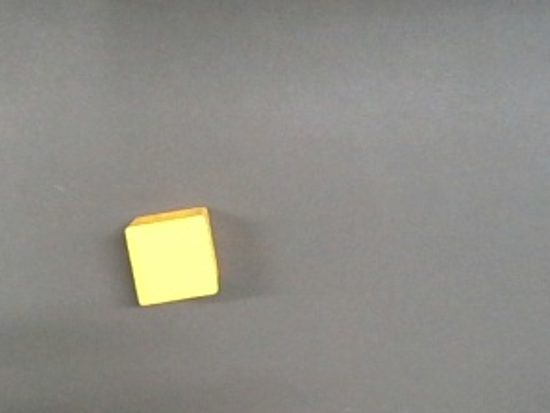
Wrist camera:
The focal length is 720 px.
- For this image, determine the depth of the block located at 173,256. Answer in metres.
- Around 0.432 meters
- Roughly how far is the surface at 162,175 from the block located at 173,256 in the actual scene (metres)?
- Around 0.071 meters
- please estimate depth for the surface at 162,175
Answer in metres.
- Around 0.479 meters
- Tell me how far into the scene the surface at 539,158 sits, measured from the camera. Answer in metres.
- Around 0.499 meters
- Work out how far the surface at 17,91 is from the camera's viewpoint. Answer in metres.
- Around 0.466 meters
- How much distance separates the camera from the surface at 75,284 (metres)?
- Around 0.481 meters
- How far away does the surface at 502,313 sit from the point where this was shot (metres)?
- Around 0.507 meters
